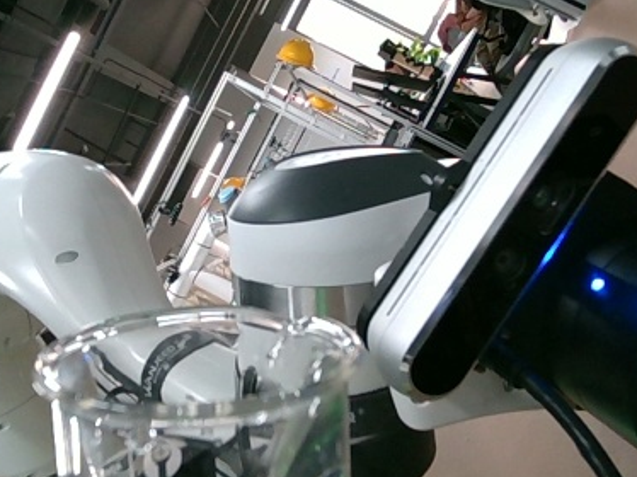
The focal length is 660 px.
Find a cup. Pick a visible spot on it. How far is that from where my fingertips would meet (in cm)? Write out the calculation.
Where the fingertips would meet: at (234, 454), depth ≈ 16.4 cm
Cup: at (203, 431), depth ≈ 9.4 cm
Forward = object depth − fingertip depth = 9.4 − 16.4 = -7.0 cm
Right of the fingertips ≈ 0.0 cm
Down from the fingertips ≈ -2.9 cm
Straight-line distance = √(forward² + right² + down²) = √((-7.0)² + 0.0² + (-2.9)²) = 7.6 cm
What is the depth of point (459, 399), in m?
0.210
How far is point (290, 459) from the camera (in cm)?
9.9
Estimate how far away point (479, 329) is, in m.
0.146
